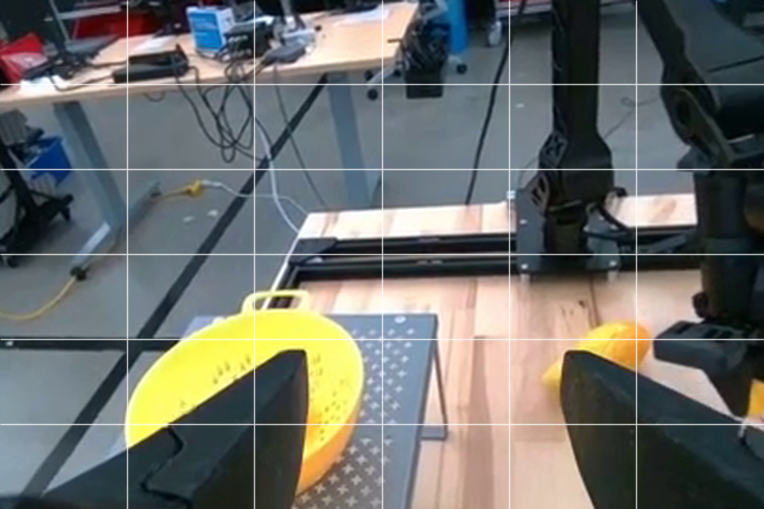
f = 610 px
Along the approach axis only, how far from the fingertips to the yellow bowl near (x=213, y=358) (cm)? 29.9
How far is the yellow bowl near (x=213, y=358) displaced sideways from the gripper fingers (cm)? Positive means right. -13.5
